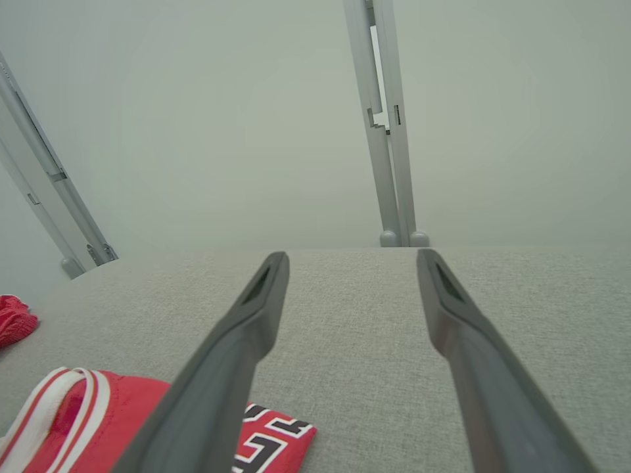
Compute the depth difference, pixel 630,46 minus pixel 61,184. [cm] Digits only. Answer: -65.7
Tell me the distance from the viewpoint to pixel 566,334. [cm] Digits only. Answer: 22.6
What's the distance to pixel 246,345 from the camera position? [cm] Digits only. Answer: 7.8
